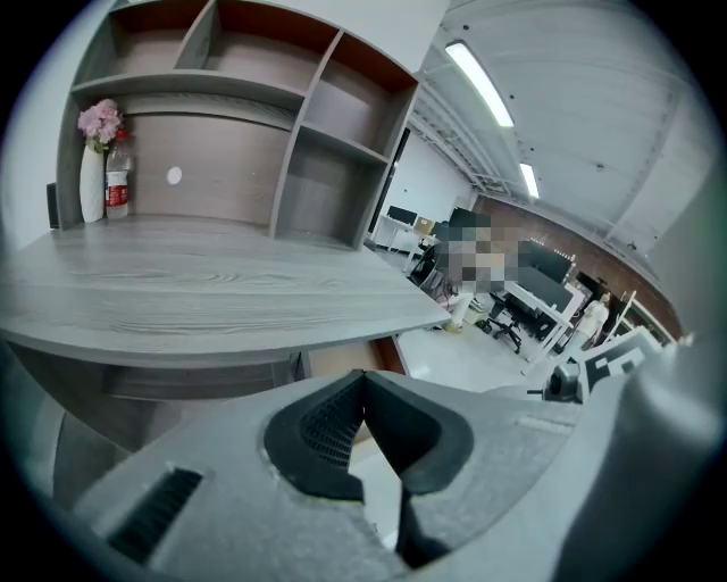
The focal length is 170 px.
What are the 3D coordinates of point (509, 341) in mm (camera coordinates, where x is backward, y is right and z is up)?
(-2036, 2145, -784)

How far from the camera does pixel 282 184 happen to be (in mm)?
323

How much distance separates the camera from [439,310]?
13.57 inches

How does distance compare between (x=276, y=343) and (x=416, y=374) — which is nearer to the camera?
(x=276, y=343)

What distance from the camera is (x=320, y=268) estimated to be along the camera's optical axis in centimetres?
32.5

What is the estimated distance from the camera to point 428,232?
8.368 feet

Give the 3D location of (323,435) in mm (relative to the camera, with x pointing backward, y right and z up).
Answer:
(-62, -19, -67)

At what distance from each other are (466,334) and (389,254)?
2271mm

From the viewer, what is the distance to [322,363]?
11.50 inches

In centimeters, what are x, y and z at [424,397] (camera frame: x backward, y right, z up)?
(-6.5, 2.6, -4.7)

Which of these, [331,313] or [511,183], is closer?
[331,313]

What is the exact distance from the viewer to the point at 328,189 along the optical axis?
49.0 centimetres

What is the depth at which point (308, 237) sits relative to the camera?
482mm

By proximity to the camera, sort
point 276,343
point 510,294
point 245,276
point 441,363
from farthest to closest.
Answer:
point 510,294 > point 441,363 > point 245,276 > point 276,343

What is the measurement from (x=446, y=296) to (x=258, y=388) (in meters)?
1.581

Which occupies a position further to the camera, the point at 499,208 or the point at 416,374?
the point at 499,208

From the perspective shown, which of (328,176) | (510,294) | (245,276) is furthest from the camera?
(510,294)

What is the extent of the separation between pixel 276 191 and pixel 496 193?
6.223 metres

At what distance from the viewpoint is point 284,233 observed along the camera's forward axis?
0.444 metres

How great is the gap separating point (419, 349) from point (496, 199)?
5506mm

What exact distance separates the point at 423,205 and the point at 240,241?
14.741 feet

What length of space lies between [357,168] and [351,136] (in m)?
0.102

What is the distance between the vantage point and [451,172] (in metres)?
3.784
